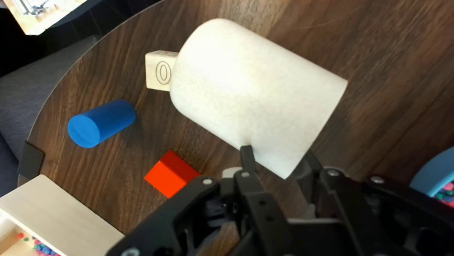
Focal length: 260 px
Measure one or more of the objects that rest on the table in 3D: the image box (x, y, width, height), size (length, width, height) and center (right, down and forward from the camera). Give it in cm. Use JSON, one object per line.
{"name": "blue cylinder", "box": [67, 100, 68, 48], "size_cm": [2.8, 2.8, 6.1], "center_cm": [-11.3, -0.8, 24.6]}

